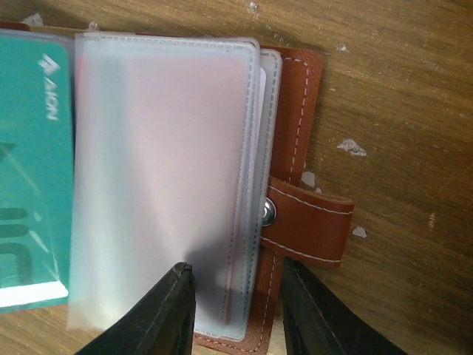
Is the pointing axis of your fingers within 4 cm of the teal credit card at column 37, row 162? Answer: nope
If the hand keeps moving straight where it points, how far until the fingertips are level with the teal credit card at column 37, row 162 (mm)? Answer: Looks like 10 mm.
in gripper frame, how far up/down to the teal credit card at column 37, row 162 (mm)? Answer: It's 37 mm up in the gripper's frame.
